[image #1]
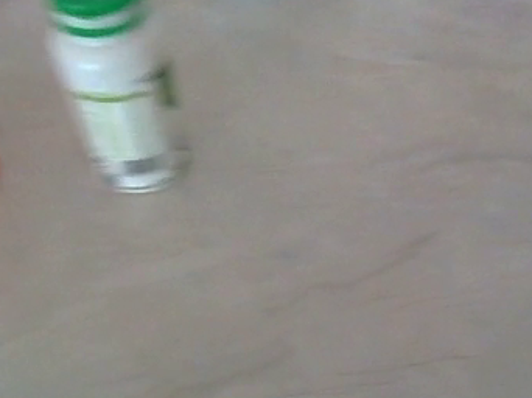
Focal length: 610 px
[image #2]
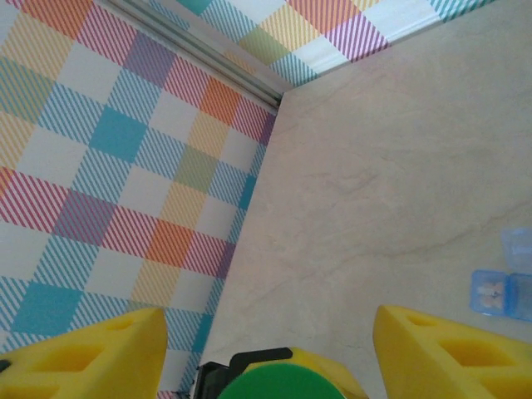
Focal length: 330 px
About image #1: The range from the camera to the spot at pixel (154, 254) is 309 mm.
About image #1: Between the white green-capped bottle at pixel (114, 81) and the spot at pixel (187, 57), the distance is 139 mm.
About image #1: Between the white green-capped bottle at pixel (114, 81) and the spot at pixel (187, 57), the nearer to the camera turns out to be the white green-capped bottle at pixel (114, 81).
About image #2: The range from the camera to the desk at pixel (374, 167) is 484 mm.
